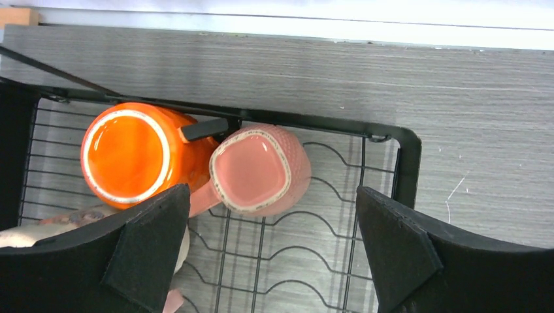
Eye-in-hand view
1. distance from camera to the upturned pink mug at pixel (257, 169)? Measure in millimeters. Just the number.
179
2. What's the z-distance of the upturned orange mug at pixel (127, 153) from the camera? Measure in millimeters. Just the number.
211
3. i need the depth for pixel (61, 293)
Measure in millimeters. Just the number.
63
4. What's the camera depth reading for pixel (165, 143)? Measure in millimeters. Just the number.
206
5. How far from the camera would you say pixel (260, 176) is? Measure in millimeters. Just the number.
178
